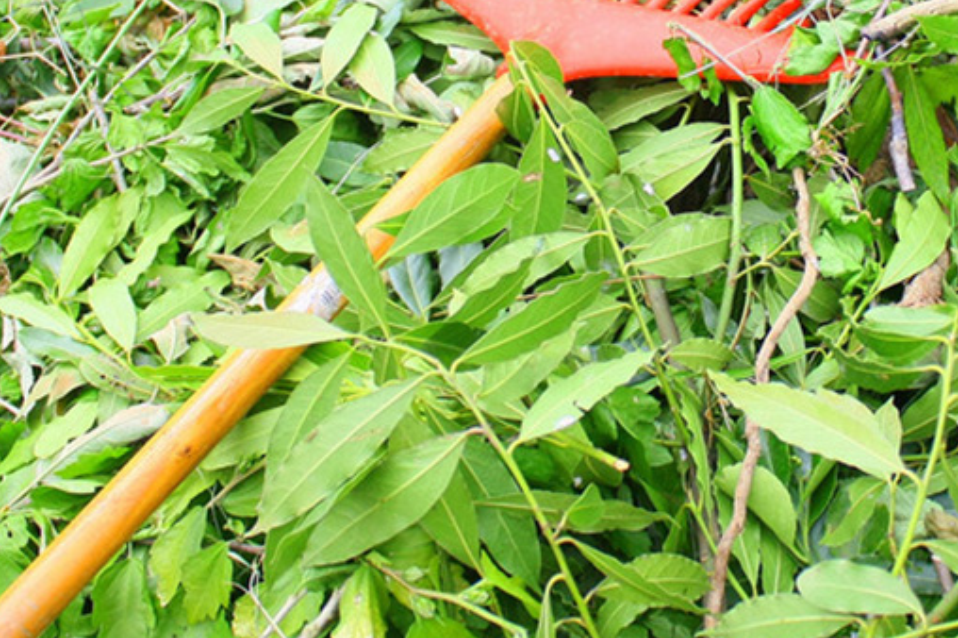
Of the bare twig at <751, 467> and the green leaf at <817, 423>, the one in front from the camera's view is the green leaf.
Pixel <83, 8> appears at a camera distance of 125.6 cm.
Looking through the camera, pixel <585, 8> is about 115.7 cm away.
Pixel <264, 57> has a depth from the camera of 110.6 cm.
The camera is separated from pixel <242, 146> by 112.1 cm.
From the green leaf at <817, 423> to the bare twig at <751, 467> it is 14.2 cm.
